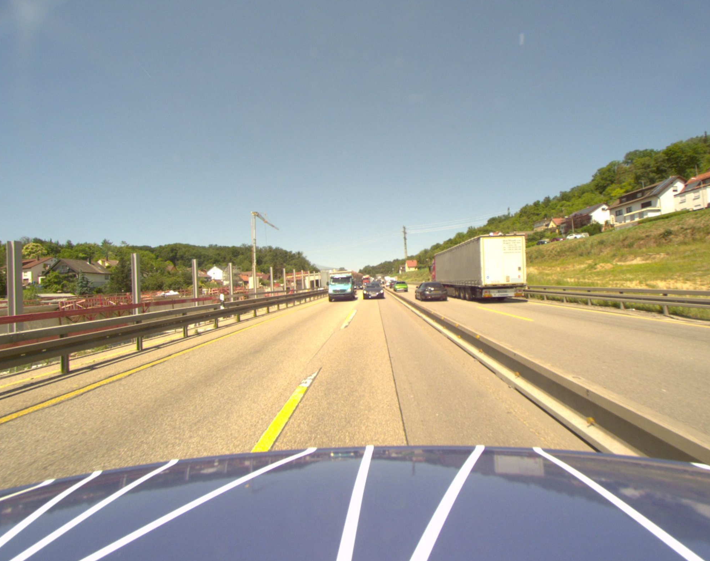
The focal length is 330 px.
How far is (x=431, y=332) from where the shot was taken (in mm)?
9880

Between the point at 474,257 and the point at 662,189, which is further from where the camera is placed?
the point at 662,189

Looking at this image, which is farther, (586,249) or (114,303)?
(586,249)

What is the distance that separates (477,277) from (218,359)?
15858 millimetres

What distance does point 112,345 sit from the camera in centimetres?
727

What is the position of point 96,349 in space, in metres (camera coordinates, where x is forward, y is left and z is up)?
(6.90, 5.22, -1.41)

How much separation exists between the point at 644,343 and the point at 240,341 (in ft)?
34.4

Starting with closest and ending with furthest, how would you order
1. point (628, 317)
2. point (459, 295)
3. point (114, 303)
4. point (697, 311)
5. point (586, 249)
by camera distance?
point (697, 311)
point (628, 317)
point (459, 295)
point (114, 303)
point (586, 249)

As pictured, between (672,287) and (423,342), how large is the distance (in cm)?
2015

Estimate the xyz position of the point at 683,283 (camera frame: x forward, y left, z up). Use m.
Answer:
(19.35, -20.56, -0.18)

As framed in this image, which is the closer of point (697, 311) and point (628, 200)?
point (697, 311)

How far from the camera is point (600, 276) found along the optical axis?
29883 millimetres

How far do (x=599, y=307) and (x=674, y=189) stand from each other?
270 feet

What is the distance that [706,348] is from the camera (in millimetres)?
6562

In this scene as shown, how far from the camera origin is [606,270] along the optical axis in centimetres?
3221

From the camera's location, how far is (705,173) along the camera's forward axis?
60030mm

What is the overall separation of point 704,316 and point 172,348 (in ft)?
54.3

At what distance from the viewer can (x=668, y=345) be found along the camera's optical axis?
7029 millimetres

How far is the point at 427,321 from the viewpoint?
37.6 ft

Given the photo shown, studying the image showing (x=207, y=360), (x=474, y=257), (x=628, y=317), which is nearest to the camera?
(x=207, y=360)

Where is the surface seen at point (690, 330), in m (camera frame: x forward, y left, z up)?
(8.56, -9.32, -1.38)

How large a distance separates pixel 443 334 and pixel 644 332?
18.5 ft

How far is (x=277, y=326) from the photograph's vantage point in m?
13.1
